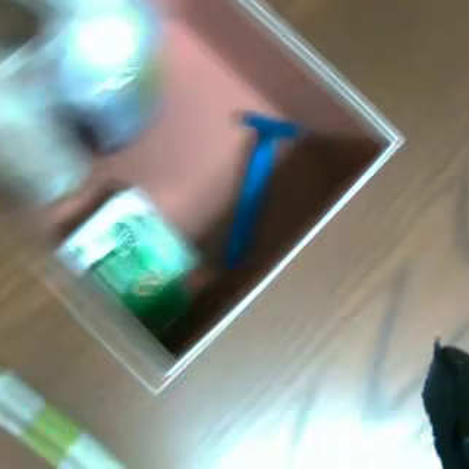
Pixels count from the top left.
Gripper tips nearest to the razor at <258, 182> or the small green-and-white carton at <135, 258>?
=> small green-and-white carton
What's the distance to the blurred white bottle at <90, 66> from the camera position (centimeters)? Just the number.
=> 24.9
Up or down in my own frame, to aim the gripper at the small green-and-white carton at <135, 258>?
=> down
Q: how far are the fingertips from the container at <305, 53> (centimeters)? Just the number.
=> 23.8
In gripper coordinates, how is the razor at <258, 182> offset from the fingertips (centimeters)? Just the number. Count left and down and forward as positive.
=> -5.3, 6.9, 25.8
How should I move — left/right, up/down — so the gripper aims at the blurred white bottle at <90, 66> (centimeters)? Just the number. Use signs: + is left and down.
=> 5.1, -2.8
